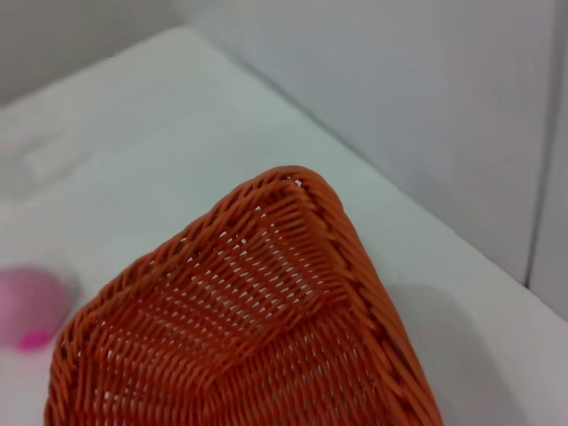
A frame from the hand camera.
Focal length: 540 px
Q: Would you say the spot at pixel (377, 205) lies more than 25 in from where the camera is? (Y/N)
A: N
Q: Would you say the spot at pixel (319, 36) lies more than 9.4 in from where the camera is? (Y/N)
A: Y
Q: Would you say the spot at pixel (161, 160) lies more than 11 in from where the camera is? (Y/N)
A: Y
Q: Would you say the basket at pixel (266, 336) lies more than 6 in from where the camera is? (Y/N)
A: Y
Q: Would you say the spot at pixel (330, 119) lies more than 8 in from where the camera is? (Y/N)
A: Y
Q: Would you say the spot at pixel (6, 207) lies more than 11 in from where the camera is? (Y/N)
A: Y
